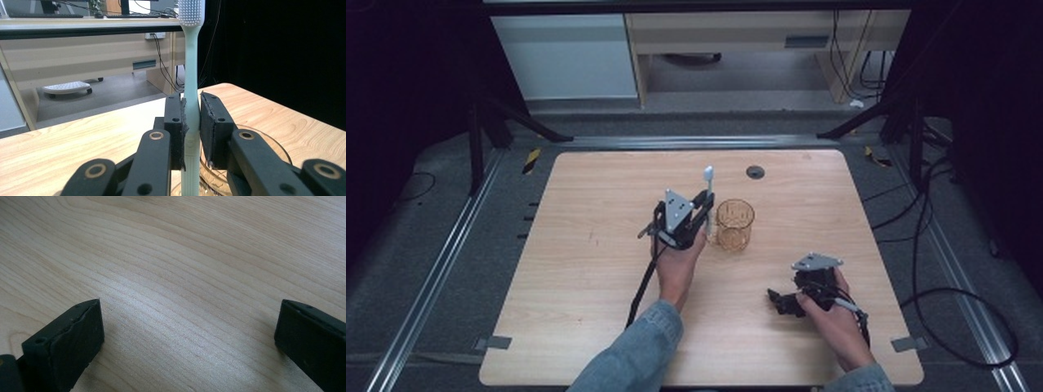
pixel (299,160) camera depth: 27 centimetres.
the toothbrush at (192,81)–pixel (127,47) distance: 137 centimetres.
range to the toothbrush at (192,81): 10 centimetres.
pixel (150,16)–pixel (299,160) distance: 152 centimetres.
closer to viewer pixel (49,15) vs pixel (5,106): Pixel (5,106).
